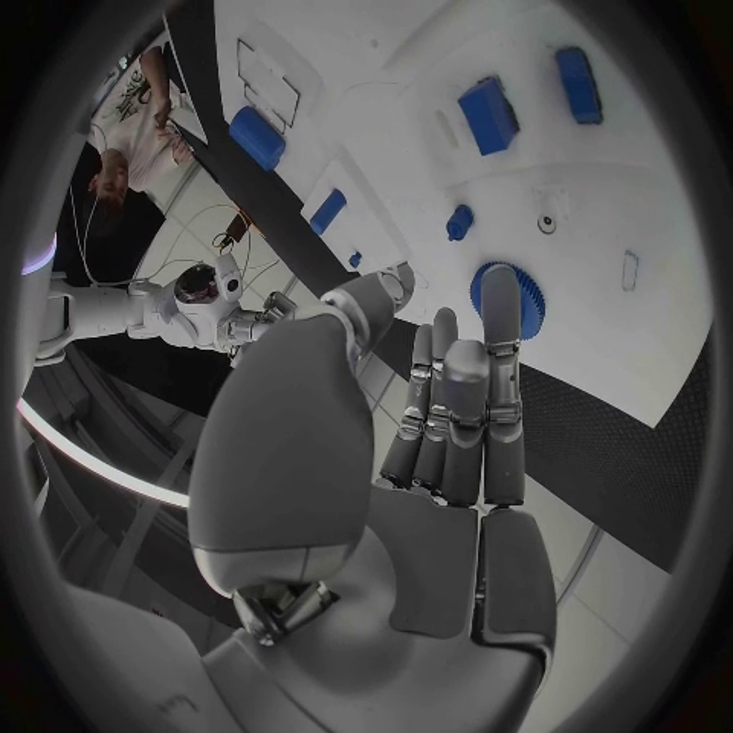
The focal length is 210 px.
Where in the image do you see a blue gear, and how far from the camera (in m)?
<530, 304>, 0.10 meters
Order the spot at pixel <338, 243> and the spot at pixel <313, 141> by distance to the camera: which is closest?
Should be the spot at pixel <313, 141>.
